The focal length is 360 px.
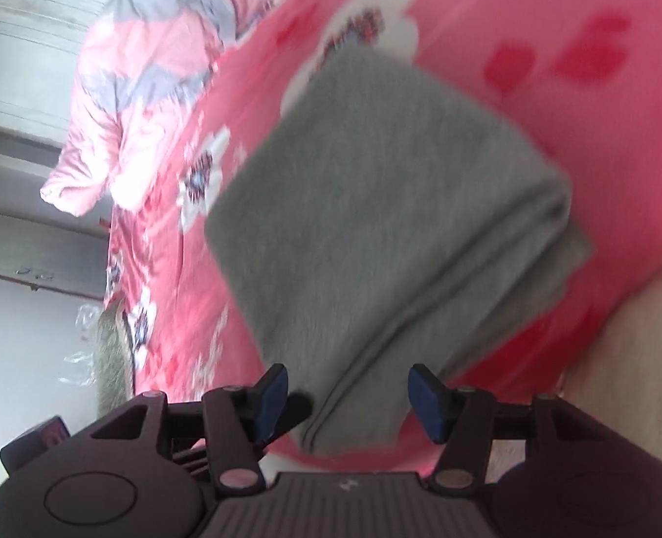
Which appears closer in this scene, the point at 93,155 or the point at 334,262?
the point at 334,262

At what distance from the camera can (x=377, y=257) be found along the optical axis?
21.1 centimetres

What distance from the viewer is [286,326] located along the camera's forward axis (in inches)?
10.46

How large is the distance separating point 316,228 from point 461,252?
0.369 feet

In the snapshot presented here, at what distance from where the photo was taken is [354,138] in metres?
0.23

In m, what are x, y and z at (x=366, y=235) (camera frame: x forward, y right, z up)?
(0.222, 0.021, 0.020)

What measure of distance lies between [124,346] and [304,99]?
2.871 feet

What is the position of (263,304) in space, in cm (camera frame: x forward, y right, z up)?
(28.4, -5.3, -2.8)

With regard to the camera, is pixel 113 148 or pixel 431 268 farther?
pixel 113 148

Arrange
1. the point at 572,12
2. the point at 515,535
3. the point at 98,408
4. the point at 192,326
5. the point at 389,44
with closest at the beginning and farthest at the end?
the point at 515,535 → the point at 572,12 → the point at 389,44 → the point at 192,326 → the point at 98,408

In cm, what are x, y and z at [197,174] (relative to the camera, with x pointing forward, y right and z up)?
(69.1, -27.0, 19.1)

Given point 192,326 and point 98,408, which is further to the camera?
point 98,408

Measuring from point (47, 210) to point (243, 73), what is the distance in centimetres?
282.7

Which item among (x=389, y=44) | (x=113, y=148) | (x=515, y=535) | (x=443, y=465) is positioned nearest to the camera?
(x=515, y=535)

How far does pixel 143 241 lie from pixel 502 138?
3.311 ft

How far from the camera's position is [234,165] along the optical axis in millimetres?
545

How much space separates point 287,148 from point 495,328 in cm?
19.4

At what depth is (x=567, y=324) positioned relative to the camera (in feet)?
0.55

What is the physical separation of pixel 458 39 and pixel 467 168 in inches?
6.24

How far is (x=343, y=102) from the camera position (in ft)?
0.80

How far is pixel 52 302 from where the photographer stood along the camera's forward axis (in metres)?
1.87

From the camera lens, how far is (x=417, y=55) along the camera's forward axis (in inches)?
10.90

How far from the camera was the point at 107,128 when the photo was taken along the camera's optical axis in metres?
0.84
